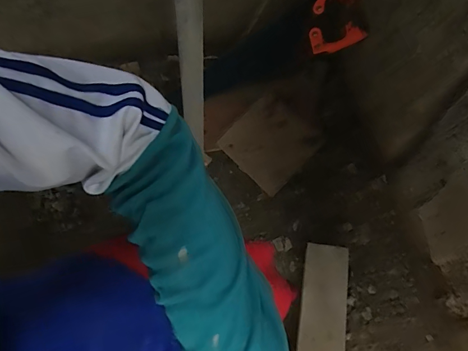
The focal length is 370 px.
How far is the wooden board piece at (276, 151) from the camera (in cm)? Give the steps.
Endpoints: (297, 115), (243, 172)
Physical size ≈ 16.7 cm
Apparent size = √((297 - 243)² + (172 - 115)²) = 79 px
Depth = focal length · physical size / apparent size = 370 · 16.7 / 79 = 78.2 cm
